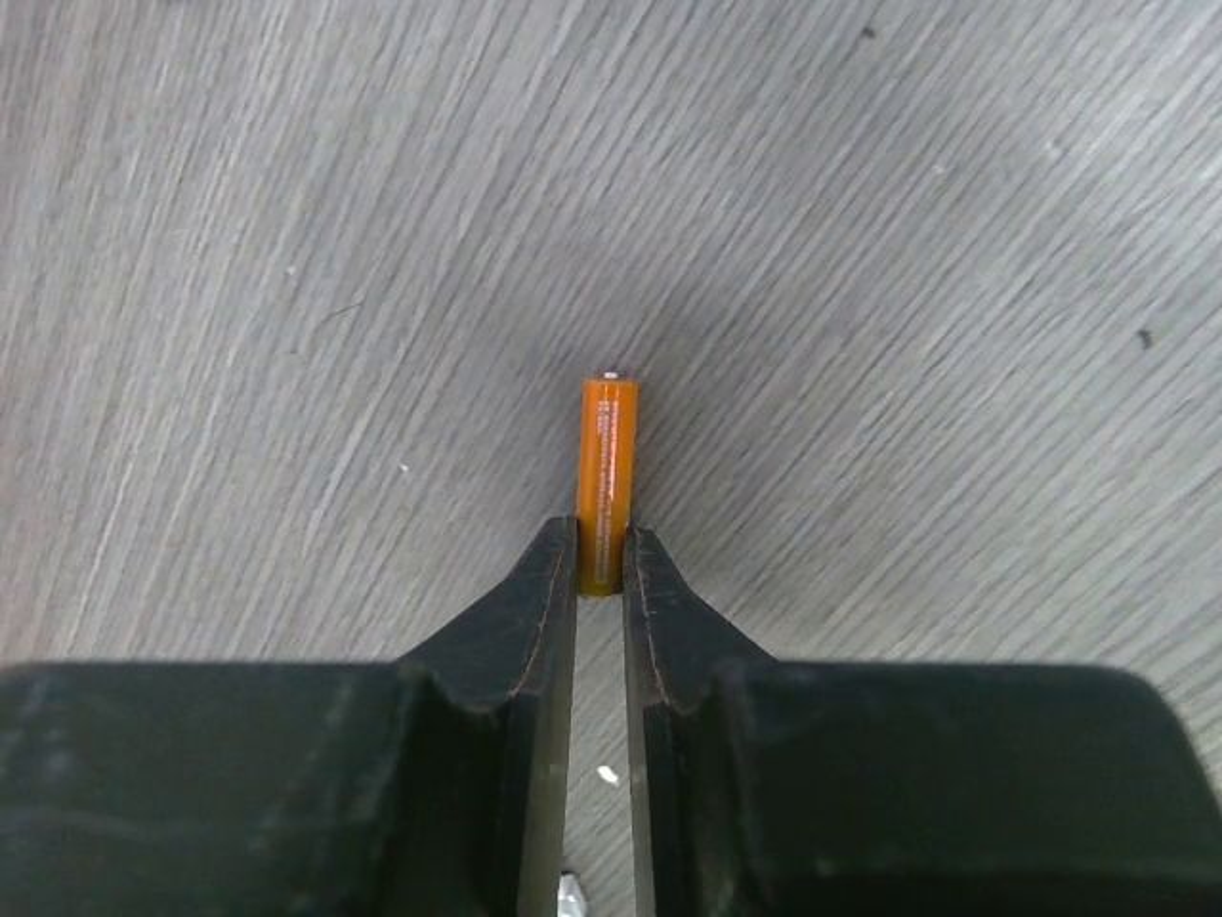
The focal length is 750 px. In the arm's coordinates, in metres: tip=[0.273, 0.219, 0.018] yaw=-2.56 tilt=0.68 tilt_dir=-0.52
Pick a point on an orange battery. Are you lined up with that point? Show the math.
Orange battery: pixel (608, 396)
Going straight down, the gripper lands at: (599, 548)
Gap right in the picture ~ 0.002 m
Gap up in the picture ~ 0.031 m
Picture right, in the arm's axes = (cos(yaw), sin(yaw)) = (cos(-2.56), sin(-2.56)) = (-0.836, -0.549)
Picture up, in the arm's axes = (-sin(yaw), cos(yaw)) = (0.549, -0.836)
Move = gap right * picture right + gap up * picture up = 0.002 * (-0.836, -0.549) + 0.031 * (0.549, -0.836) = (0.015, -0.027) m
Target = tip + move = (0.273, 0.219) + (0.015, -0.027) = (0.288, 0.192) m
Distance to move = sqrt(0.015**2 + (-0.027)**2) = 0.031 m
Lined up (within 0.02 m)? 0.031 >= 0.02, so no
